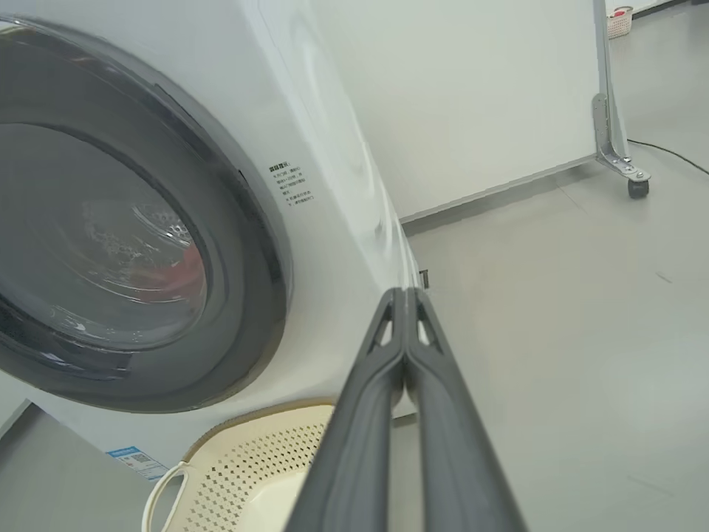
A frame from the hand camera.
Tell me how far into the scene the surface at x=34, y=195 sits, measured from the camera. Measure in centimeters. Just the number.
42.0
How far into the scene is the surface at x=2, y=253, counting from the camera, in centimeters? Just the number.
45.0
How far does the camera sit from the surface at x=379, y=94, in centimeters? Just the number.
84.9
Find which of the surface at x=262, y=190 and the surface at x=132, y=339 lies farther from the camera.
surface at x=132, y=339
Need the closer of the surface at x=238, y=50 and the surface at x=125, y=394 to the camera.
surface at x=238, y=50
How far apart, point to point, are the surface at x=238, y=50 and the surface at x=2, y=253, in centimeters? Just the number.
39.0
